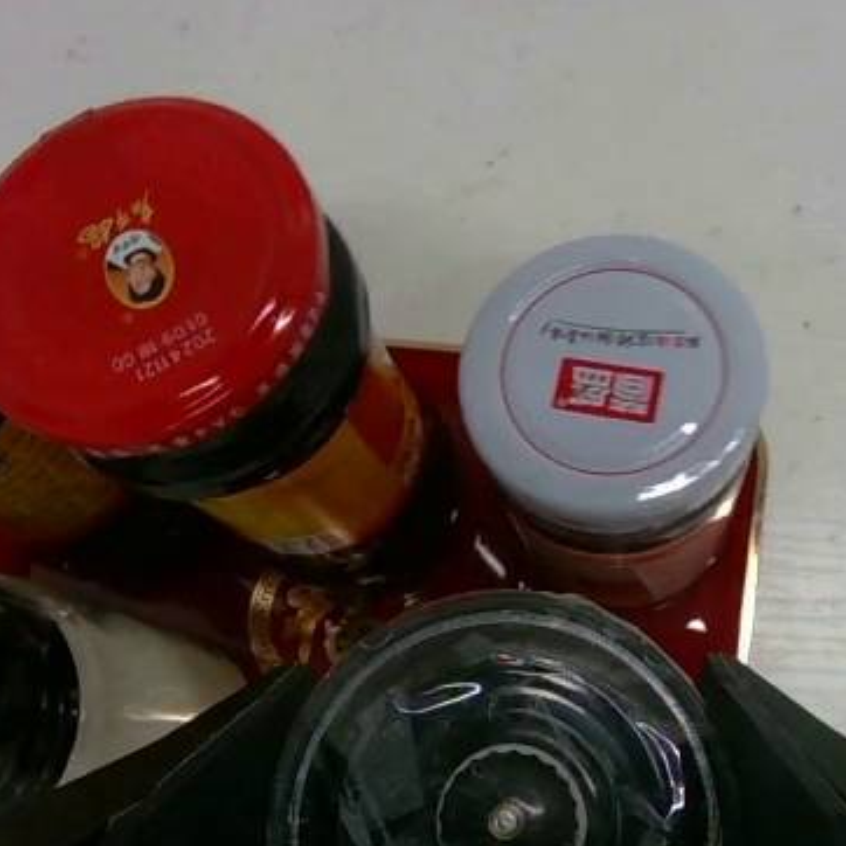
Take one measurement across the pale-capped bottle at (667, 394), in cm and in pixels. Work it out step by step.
Physical size ≈ 5.8 cm
Edge pixels: (496, 480), (765, 345)
Size in pixels = √((765 - 496)² + (480 - 345)²) = 301 px
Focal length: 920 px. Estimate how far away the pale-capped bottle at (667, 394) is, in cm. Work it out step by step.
Depth = focal length × physical size / size in pixels = 920 × 5.8 / 301 = 17.7 cm
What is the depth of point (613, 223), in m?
0.298
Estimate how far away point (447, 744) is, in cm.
11.4
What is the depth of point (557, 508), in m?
0.177
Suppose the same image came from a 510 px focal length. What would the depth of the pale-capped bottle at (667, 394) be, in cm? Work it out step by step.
Depth = focal length × physical size / size in pixels = 510 × 5.8 / 301 = 9.8 cm
